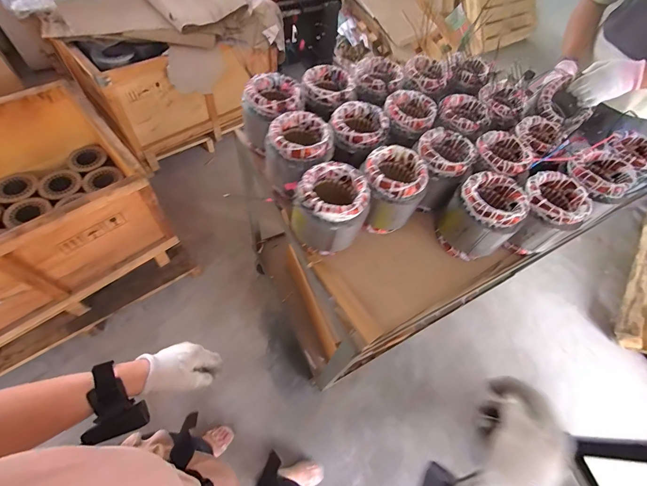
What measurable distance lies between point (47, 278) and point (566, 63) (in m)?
1.913

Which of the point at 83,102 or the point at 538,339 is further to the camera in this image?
the point at 538,339

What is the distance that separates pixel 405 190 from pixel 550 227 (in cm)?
34.3

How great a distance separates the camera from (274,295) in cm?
151.8

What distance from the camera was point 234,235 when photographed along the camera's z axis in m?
1.634

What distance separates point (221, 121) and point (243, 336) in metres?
1.227

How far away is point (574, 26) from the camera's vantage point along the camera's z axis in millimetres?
1047

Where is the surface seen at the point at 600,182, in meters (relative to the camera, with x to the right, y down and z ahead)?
(0.634, -0.137, 0.693)

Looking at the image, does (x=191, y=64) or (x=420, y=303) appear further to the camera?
(x=191, y=64)

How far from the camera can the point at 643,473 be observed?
1.268 metres

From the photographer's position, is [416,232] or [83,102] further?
[83,102]

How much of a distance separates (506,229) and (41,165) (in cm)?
177.3

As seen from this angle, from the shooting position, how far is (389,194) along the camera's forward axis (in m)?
0.643

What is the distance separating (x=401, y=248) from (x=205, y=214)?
4.017ft

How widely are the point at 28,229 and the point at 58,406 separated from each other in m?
0.743

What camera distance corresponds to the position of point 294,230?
2.228ft

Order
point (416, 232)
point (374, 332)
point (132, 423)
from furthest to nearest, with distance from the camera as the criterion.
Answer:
point (416, 232), point (374, 332), point (132, 423)

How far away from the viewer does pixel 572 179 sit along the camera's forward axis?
0.709m

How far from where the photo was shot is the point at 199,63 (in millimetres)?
1435

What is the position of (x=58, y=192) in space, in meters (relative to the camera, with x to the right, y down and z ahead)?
(-1.100, -0.210, 1.256)

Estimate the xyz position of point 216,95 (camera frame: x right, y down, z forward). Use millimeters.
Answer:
(-600, -828, 1708)

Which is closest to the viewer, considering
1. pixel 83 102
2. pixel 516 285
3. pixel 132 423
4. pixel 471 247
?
pixel 132 423

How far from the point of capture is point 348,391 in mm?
1293
